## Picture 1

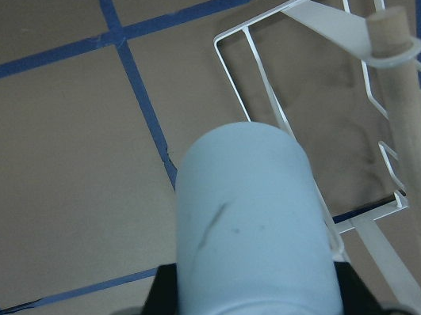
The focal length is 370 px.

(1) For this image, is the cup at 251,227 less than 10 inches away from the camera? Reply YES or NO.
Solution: YES
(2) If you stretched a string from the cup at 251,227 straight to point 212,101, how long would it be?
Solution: Roughly 7.6 inches in a straight line.
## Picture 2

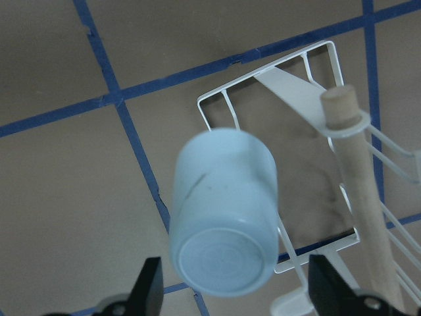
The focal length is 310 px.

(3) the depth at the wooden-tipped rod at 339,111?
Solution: Roughly 4.8 inches from the viewpoint.
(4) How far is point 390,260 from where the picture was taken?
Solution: Somewhere near 6.0 inches.
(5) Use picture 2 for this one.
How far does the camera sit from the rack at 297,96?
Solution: 7.0 inches or so.
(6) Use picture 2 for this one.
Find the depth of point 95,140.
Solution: Depth: 11.8 inches.
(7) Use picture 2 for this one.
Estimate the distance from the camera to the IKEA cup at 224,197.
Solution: 6.4 inches or so.
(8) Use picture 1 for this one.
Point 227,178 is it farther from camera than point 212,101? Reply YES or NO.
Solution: NO
